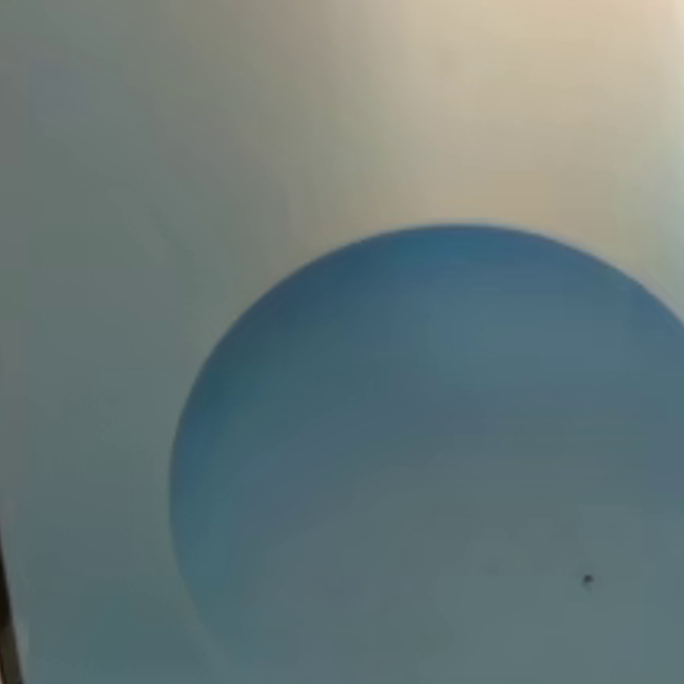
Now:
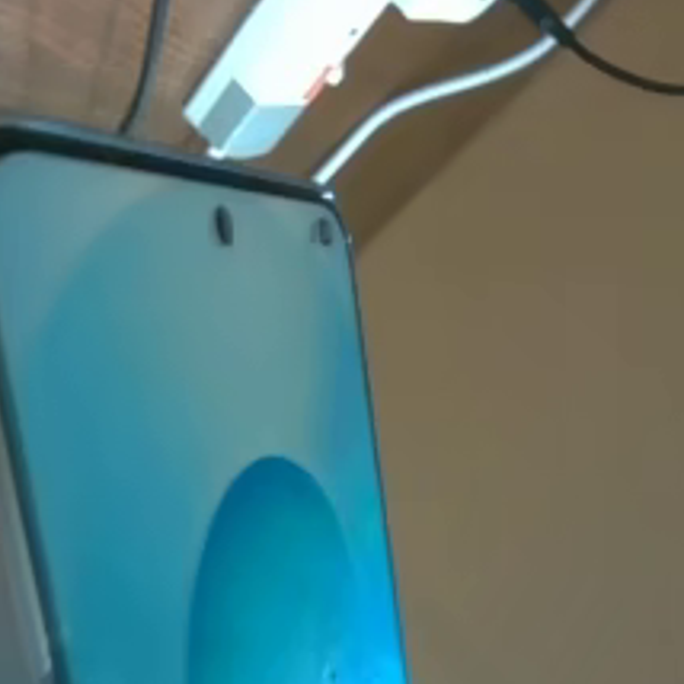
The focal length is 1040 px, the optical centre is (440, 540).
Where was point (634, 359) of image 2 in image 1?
hidden
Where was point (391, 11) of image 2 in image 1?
out of view
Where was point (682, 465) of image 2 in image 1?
out of view
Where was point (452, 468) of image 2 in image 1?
hidden
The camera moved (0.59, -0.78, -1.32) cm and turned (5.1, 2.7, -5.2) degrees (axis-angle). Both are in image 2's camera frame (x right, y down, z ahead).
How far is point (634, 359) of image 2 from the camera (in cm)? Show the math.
Match in image 1: hidden, so can't triangulate
Estimated depth ≈ 83.2 cm
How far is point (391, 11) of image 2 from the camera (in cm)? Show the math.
Match in image 1: out of view, so can't triangulate
Estimated depth ≈ 50.7 cm
